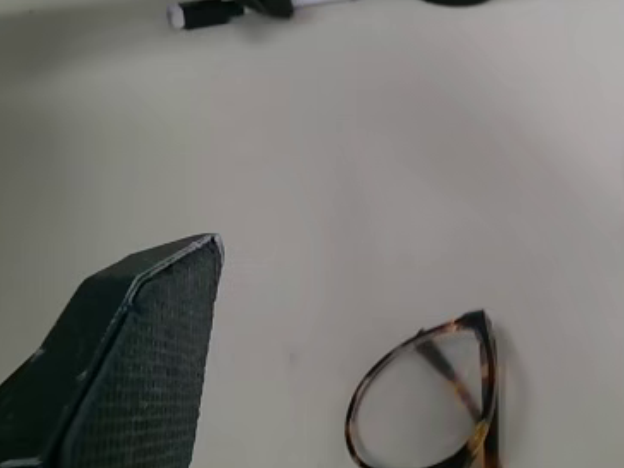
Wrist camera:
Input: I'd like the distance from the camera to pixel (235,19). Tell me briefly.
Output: 372 mm, roughly.
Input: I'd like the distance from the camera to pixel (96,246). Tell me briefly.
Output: 255 mm, roughly.
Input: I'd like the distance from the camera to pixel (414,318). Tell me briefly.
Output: 223 mm, roughly.
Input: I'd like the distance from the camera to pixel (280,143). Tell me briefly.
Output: 292 mm, roughly.
